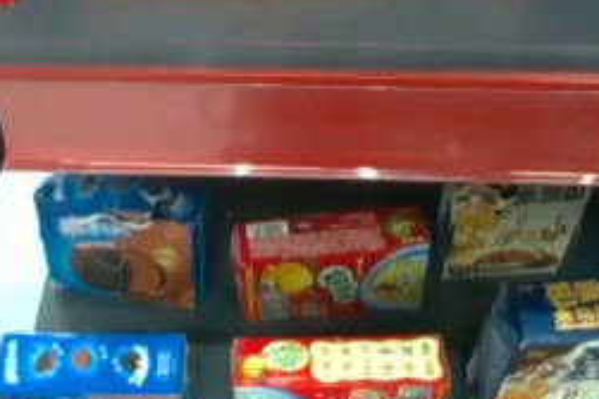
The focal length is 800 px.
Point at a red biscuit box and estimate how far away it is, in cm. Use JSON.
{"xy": [325, 264], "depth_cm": 58.7}
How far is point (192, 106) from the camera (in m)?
0.273
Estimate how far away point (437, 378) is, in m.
0.539
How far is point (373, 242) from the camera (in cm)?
57.8
